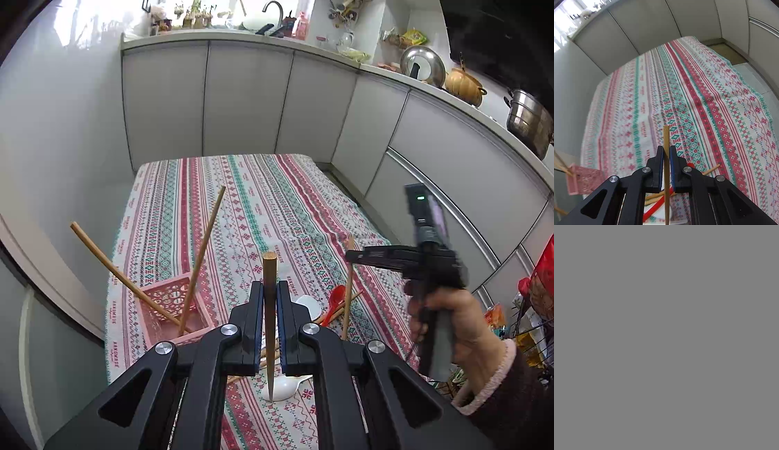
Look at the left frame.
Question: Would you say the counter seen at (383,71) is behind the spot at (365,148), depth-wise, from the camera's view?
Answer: No

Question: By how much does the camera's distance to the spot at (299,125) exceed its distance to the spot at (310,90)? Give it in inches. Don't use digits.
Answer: Six inches

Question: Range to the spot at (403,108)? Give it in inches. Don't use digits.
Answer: Twenty-seven inches

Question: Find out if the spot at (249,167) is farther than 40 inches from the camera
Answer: No

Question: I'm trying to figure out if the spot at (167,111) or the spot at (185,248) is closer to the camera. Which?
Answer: The spot at (185,248)

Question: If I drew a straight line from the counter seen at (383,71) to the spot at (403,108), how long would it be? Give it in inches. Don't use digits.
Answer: Nine inches

